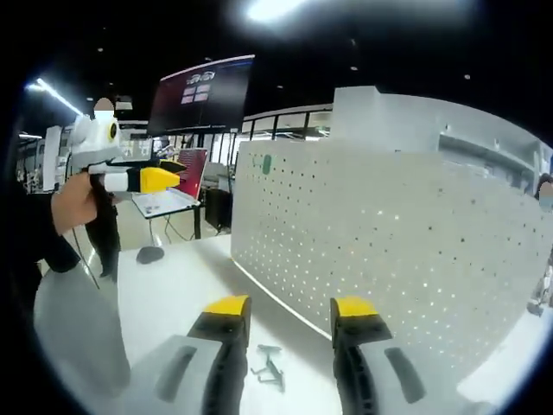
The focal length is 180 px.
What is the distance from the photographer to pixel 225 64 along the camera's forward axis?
541 millimetres

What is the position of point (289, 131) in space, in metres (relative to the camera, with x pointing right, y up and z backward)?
(0.056, 2.002, -4.255)

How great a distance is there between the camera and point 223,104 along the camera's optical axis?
0.578m

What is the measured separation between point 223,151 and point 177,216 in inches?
100.93

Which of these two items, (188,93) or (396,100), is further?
(396,100)

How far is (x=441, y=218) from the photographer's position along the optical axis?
171 millimetres

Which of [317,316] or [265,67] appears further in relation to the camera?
[265,67]

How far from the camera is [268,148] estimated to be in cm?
38.6

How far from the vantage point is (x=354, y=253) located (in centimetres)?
26.6

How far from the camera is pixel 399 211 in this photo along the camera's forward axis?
0.213 m

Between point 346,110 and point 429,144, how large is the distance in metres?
1.418

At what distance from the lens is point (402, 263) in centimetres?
21.2

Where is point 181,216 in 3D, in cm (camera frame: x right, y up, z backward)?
(-186.2, -7.8, -283.7)

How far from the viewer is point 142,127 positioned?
3799mm

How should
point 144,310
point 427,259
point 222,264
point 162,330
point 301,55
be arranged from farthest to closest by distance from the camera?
point 301,55, point 222,264, point 144,310, point 162,330, point 427,259

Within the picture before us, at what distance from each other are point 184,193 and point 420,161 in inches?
34.93

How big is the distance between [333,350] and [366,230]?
0.817ft

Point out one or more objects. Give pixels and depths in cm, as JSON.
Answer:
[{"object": "table", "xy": [181, 285], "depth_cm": 38.7}, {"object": "screen", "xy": [201, 93], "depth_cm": 58.8}]
